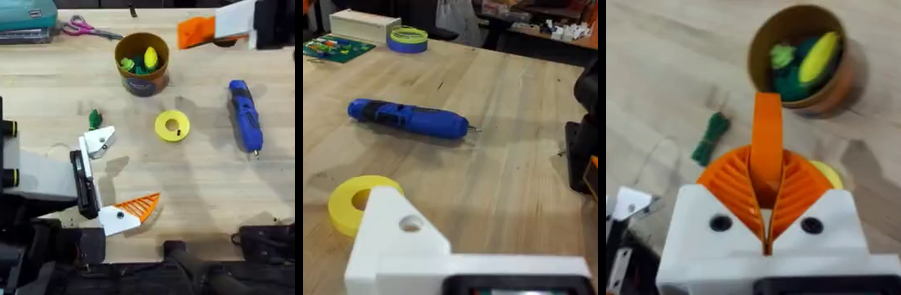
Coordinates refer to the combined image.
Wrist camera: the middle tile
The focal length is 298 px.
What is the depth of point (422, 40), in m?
0.845
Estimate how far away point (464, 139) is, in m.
0.509
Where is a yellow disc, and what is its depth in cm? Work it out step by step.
Position in the image: (357, 201)
Edge pixels: (332, 223), (386, 177)
Size in the image = sqrt((386 - 332)**2 + (223 - 177)**2) = 71 px
Actual size ~ 8.7 cm
Depth = focal length * actual size / size in the image = 298 * 8.7 / 71 = 36.5 cm
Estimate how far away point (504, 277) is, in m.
0.093
